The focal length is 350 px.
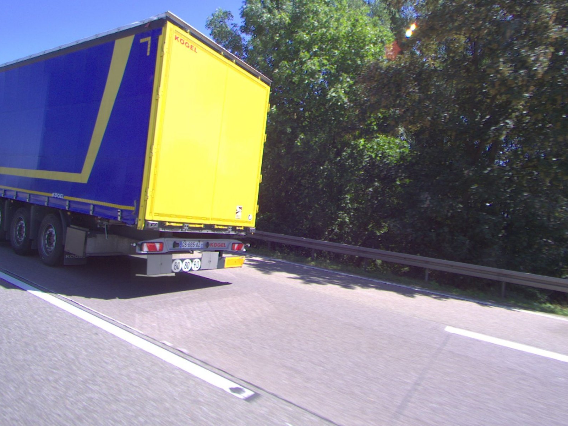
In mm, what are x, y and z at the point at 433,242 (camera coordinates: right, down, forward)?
(4619, 894, 10659)

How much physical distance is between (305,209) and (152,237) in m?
9.08

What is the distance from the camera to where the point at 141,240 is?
5.80 m

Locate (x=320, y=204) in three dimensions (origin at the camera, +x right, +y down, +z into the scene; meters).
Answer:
(1.48, -0.33, 14.33)

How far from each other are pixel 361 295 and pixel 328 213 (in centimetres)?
624

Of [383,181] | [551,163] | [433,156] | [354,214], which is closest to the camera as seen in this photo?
[551,163]

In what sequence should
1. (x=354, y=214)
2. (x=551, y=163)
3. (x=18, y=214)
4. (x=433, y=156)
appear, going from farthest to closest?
(x=354, y=214) > (x=433, y=156) > (x=551, y=163) > (x=18, y=214)

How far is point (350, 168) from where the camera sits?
46.0 feet

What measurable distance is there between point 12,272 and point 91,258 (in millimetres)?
1298

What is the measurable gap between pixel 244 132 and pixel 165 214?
1.63m

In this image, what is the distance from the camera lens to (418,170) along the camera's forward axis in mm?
11358

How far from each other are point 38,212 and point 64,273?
6.28ft

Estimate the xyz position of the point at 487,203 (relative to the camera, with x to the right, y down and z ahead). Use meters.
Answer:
(6.98, -0.29, 11.85)

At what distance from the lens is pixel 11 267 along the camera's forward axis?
626 centimetres

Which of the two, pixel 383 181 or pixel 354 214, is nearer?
pixel 383 181

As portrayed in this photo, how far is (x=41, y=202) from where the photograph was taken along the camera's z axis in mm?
6821

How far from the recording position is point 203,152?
15.1 ft

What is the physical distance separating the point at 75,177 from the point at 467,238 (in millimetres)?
9901

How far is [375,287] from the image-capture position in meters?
8.65

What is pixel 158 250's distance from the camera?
614 centimetres

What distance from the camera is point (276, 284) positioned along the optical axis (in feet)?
24.6

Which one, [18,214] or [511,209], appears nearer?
[18,214]

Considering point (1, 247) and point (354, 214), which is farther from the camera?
point (354, 214)
